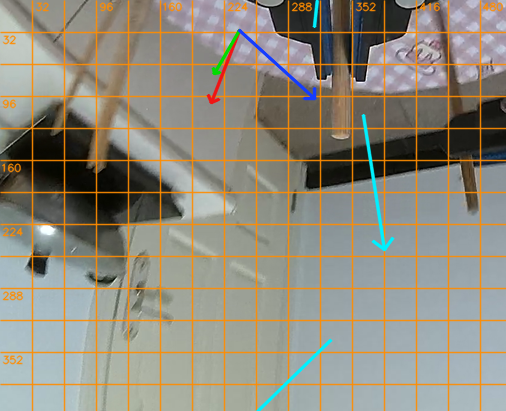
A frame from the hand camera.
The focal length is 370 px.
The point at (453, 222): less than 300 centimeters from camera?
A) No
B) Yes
B
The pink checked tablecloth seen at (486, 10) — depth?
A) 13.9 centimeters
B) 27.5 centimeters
B
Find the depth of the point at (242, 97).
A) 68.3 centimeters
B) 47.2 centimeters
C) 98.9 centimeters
A
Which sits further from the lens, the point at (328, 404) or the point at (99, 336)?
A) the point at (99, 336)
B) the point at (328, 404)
B
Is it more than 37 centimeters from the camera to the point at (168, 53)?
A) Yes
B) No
A
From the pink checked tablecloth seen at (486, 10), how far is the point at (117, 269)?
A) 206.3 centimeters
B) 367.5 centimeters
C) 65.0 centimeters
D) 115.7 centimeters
C
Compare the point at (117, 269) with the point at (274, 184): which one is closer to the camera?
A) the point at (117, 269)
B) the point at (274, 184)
A
